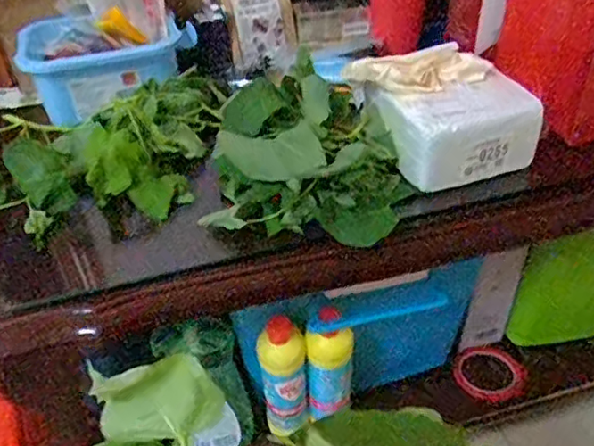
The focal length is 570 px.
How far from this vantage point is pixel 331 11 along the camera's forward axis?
882 millimetres

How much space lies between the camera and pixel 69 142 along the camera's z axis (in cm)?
66.6

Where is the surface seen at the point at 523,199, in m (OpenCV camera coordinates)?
(0.251, -0.026, 0.629)

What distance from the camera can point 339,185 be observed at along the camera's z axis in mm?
567

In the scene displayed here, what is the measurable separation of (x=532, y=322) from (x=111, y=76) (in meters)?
0.708

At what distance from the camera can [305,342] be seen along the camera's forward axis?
0.677 meters

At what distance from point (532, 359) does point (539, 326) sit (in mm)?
55

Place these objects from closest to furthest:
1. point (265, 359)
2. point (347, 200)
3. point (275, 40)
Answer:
point (347, 200), point (265, 359), point (275, 40)

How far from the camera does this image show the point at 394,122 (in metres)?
0.612

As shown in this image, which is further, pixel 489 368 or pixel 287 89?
pixel 489 368

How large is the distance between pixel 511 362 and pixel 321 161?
53.1cm

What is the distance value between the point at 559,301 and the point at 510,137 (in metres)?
0.369

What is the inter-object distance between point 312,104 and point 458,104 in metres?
0.151

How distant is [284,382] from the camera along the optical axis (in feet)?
2.359

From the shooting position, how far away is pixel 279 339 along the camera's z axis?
26.52 inches

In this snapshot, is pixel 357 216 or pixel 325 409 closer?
pixel 357 216

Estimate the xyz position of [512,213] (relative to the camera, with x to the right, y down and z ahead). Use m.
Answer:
(0.240, -0.010, 0.631)

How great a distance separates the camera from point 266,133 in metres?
0.576

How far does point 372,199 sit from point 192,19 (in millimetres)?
418

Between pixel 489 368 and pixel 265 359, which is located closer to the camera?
pixel 265 359

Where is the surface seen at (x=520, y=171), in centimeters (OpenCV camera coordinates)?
(24.0, -5.5, 60.7)

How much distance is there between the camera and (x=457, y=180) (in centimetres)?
60.2

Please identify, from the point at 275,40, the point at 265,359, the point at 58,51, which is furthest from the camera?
the point at 275,40
